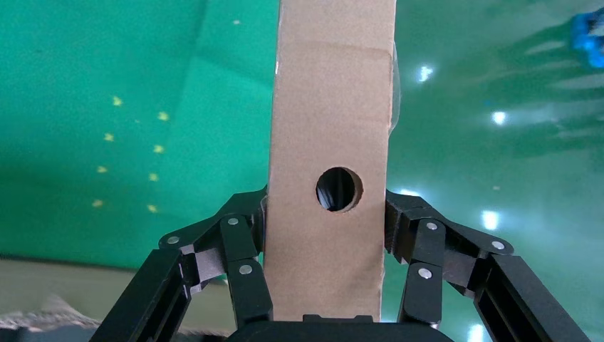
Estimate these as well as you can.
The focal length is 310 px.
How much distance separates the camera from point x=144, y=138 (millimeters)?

507 mm from the camera.

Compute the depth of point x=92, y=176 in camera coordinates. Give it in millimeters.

That's 477 mm.

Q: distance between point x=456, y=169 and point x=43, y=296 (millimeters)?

roughly 786 mm

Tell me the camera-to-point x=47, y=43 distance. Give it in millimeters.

Somewhere near 458 mm.

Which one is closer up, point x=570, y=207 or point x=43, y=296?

That's point x=43, y=296.

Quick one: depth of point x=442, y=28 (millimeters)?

Roughly 753 mm from the viewpoint.

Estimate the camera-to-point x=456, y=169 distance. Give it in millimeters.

Point x=456, y=169 sits about 750 mm away.

